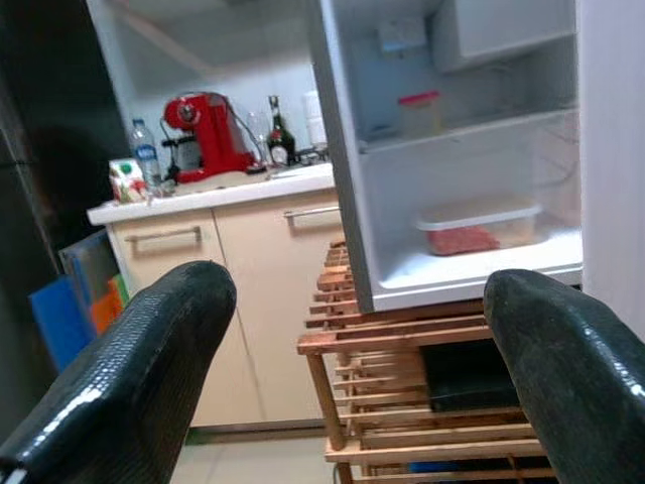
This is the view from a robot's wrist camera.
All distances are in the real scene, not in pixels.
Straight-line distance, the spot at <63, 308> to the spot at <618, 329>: 120.6 cm.
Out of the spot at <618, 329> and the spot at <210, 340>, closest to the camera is the spot at <618, 329>.
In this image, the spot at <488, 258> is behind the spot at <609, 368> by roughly 54.0 cm.
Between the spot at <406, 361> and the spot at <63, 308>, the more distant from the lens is the spot at <63, 308>.
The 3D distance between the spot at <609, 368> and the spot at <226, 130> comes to 137.1 cm.
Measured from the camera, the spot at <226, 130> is 132.3 cm away.
